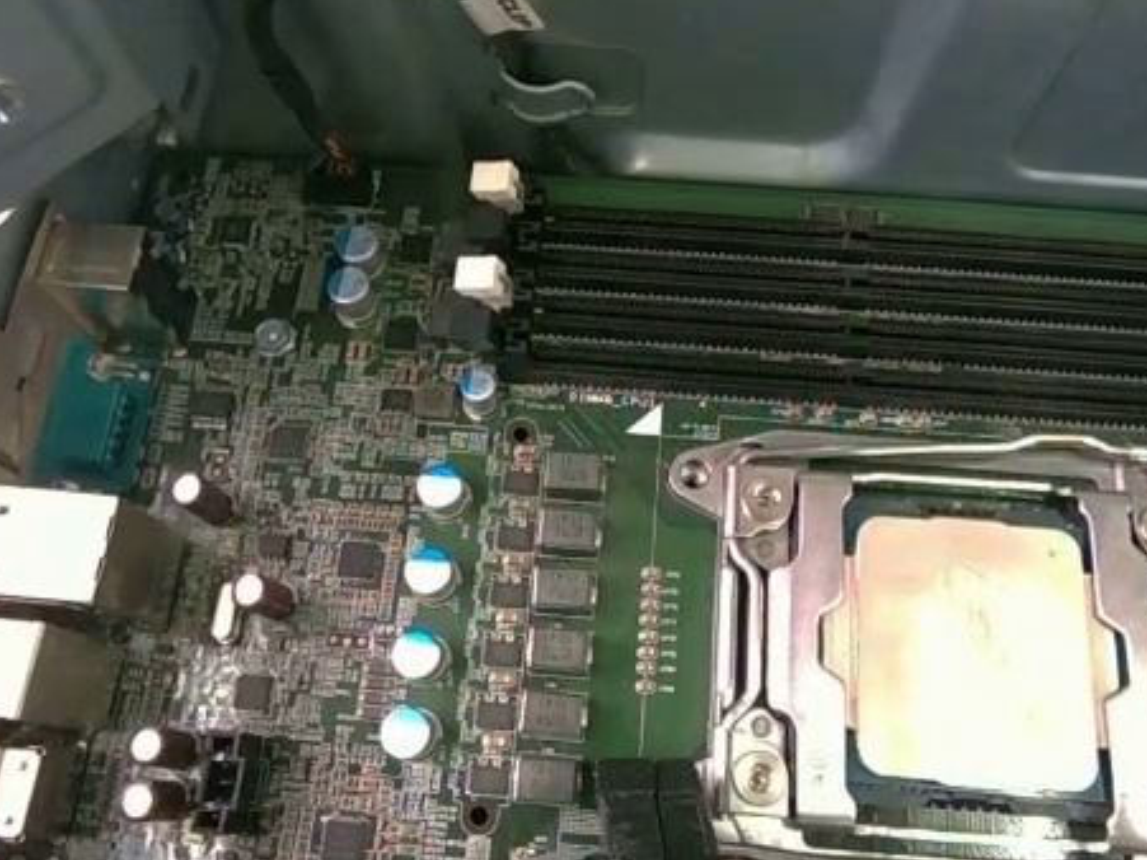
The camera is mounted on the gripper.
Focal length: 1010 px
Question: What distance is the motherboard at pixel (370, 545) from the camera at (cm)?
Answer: approx. 17.9 centimetres

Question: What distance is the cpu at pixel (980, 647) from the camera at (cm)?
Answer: approx. 16.5 centimetres

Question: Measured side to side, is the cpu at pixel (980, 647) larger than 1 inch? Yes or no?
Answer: yes

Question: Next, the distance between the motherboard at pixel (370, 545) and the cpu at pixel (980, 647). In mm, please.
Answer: approx. 105 millimetres

